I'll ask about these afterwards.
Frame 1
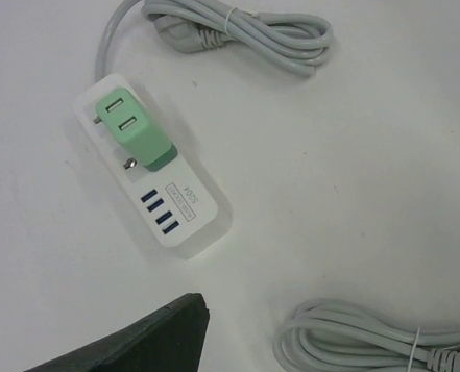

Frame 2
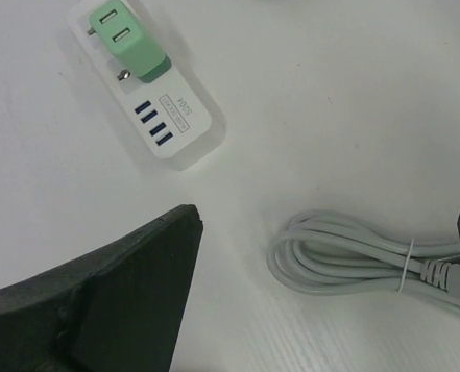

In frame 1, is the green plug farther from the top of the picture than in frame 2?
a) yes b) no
a
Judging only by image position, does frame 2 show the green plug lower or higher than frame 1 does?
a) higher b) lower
a
